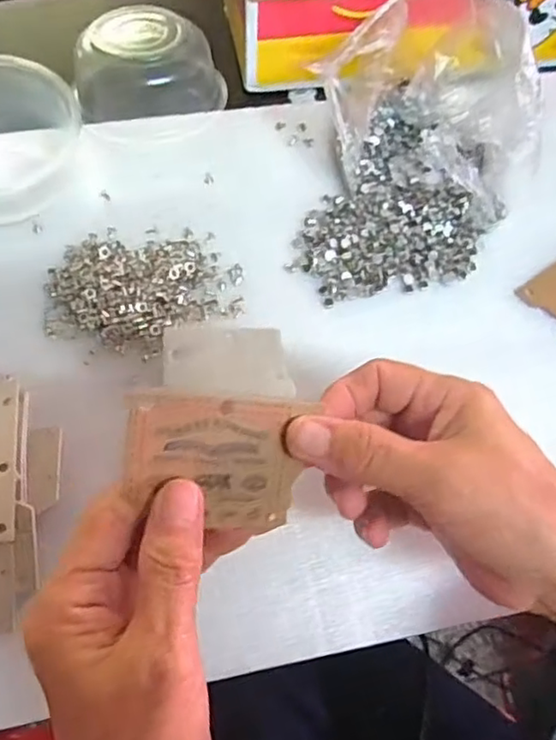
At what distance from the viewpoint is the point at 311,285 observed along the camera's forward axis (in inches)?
15.54

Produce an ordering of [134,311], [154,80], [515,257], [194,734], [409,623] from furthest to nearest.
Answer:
[154,80] > [515,257] > [134,311] > [409,623] > [194,734]

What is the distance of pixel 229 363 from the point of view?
0.888 ft

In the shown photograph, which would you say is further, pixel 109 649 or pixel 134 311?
pixel 134 311

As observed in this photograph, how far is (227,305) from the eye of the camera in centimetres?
38.5

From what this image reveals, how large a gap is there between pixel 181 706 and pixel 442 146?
1.133 feet

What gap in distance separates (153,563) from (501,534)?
125 millimetres

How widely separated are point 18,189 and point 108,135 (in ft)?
0.245

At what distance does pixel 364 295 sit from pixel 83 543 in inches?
9.32

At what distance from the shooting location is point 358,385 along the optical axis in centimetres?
27.0

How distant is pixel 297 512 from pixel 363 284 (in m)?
0.150

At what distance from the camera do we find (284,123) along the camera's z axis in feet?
1.519

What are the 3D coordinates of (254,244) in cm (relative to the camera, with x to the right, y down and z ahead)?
(-1.5, -8.0, 41.0)

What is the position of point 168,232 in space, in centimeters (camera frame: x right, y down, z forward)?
(-7.0, -8.7, 40.9)

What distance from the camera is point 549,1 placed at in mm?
480

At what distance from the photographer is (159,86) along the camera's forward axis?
45.8 cm

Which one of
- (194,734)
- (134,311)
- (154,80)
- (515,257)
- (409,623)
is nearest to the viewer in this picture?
(194,734)

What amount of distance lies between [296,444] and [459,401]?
0.067 meters

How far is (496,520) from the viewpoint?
0.730ft

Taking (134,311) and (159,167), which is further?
(159,167)

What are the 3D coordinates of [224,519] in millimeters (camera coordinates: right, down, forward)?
(-21, 60, 247)

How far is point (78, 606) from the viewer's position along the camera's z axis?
210mm

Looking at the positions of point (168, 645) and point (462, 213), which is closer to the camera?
point (168, 645)
